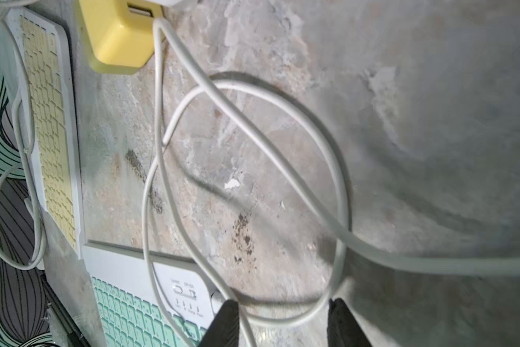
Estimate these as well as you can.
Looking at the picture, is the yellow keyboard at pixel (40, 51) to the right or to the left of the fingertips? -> left
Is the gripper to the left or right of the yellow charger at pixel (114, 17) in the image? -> right
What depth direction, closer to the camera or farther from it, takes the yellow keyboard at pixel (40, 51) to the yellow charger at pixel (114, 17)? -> closer
